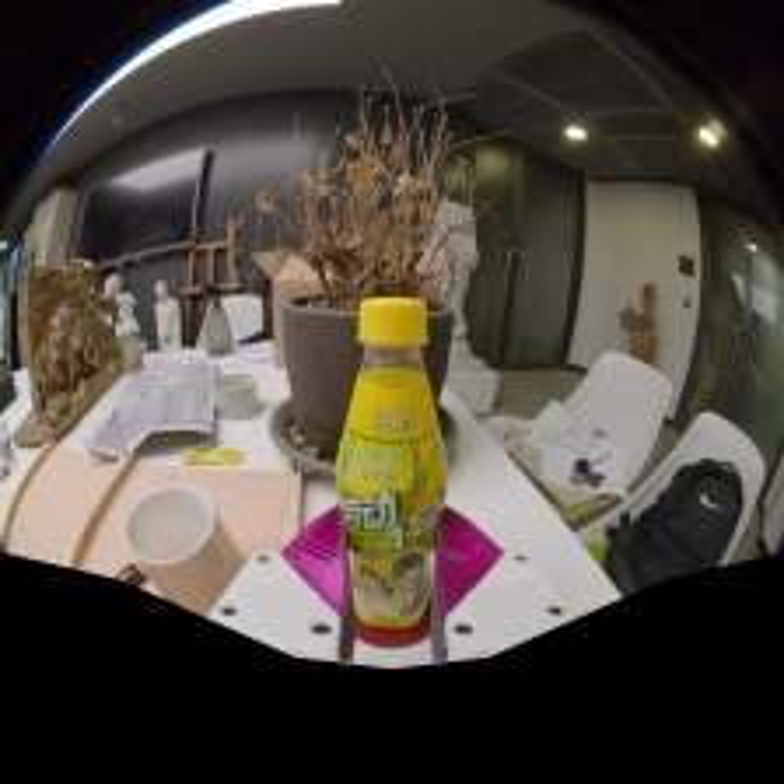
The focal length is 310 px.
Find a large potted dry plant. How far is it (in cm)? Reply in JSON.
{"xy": [362, 222], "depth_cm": 36.5}
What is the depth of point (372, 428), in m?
0.114
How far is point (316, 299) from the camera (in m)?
0.434
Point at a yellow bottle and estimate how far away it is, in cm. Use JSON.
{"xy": [390, 460], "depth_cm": 11.3}
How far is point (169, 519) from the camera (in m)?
0.188
